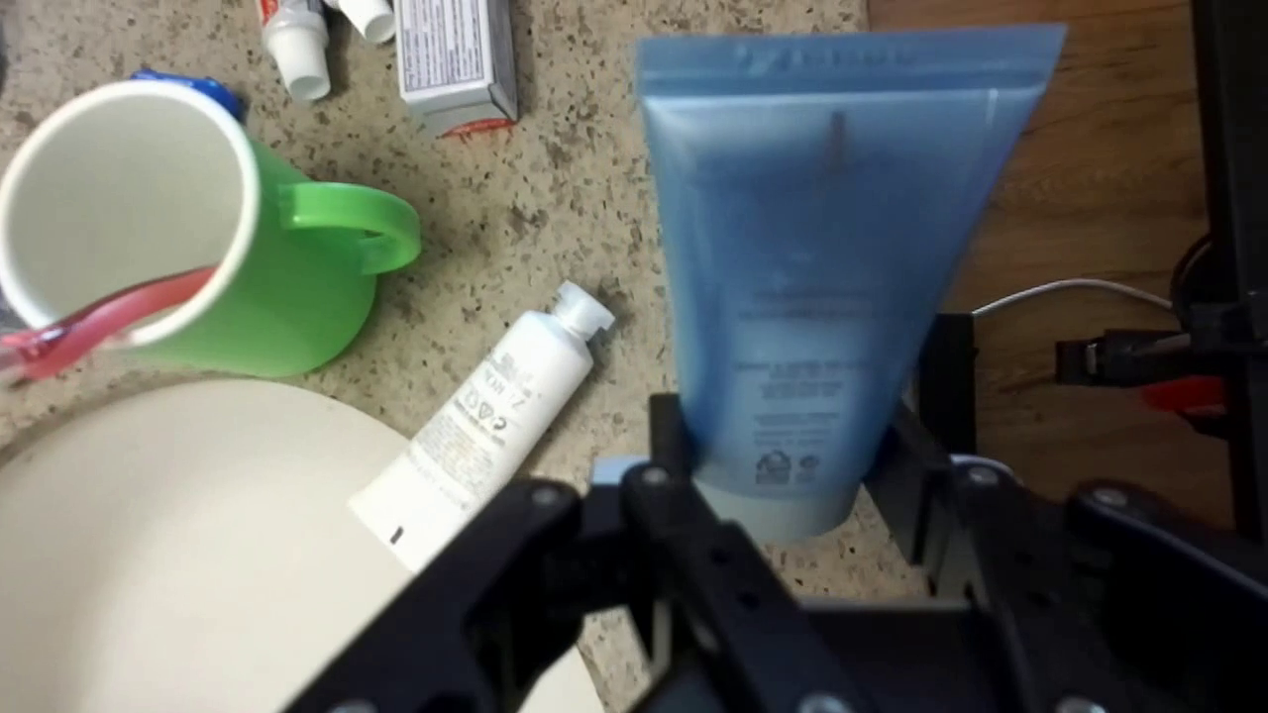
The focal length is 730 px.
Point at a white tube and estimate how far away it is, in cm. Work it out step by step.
Pixel: (485, 427)
Opposite edges: (382, 542), (601, 304)
Apparent size = √((601 − 382)² + (542 − 304)²) = 323 px
True size ≈ 11.4 cm
Distance from the camera = focal length × true size / apparent size = 730 × 11.4 / 323 = 25.8 cm
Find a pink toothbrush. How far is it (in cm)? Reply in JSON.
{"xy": [150, 299], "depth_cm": 19.7}
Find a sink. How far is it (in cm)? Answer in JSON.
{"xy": [199, 564], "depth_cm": 27.9}
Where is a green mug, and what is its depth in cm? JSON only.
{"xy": [317, 288], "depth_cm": 23.4}
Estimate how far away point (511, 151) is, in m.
0.286
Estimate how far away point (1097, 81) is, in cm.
119.7
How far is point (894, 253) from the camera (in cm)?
10.4
